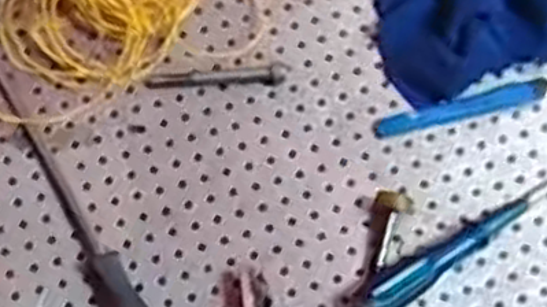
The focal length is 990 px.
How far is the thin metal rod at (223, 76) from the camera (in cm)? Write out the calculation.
Edge pixels: (145, 82), (285, 74)
Actual size ≈ 10.2 cm
Size in the image = √((285 − 145)² + (82 − 74)²) = 140 px
Distance from the camera = focal length × actual size ÷ size in the image = 990 × 10.2 ÷ 140 = 72.1 cm
